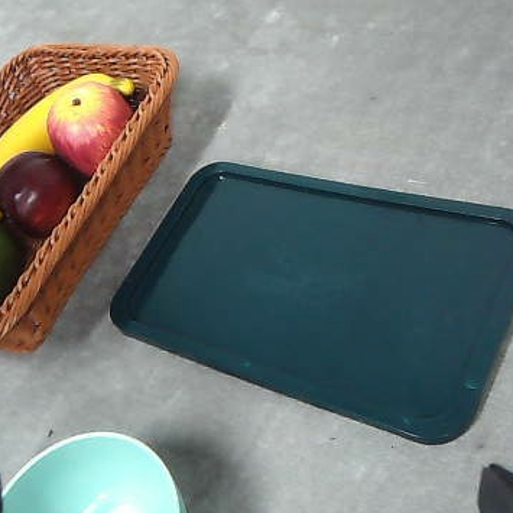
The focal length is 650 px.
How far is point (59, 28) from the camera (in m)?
0.731
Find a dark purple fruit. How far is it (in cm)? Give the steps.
Position in the image: (33, 191)
Edge pixels: (8, 223), (59, 158)
Size in the image = √((59 - 8)² + (223 - 158)²) = 83 px
Physical size ≈ 6.4 cm
Depth = focal length · physical size / size in the image = 650 · 6.4 / 83 = 50.1 cm
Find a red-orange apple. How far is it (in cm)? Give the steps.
Position in the image: (88, 124)
Edge pixels: (60, 156), (111, 86)
Size in the image = √((111 - 60)² + (156 - 86)²) = 87 px
Physical size ≈ 6.8 cm
Depth = focal length · physical size / size in the image = 650 · 6.8 / 87 = 50.8 cm
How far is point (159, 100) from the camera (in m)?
0.499
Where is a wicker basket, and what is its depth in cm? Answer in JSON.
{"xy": [80, 239], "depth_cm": 48.6}
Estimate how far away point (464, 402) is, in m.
0.359
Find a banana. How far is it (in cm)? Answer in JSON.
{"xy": [10, 149], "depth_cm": 54.1}
